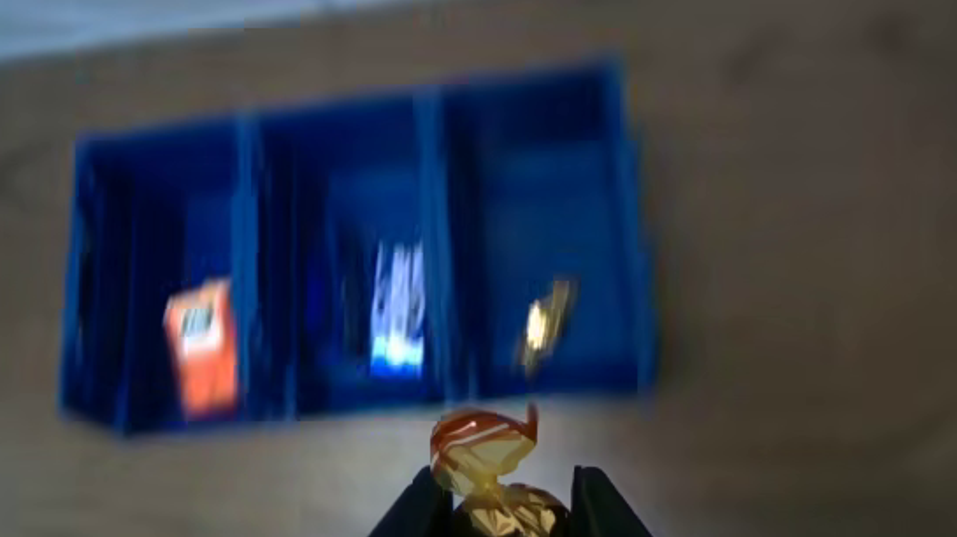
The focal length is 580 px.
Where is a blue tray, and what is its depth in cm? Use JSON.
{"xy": [480, 167], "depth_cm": 36.0}
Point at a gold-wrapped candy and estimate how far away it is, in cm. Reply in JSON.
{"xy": [511, 522], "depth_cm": 8.4}
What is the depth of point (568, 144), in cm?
35.8
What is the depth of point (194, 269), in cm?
36.1
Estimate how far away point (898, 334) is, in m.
0.320
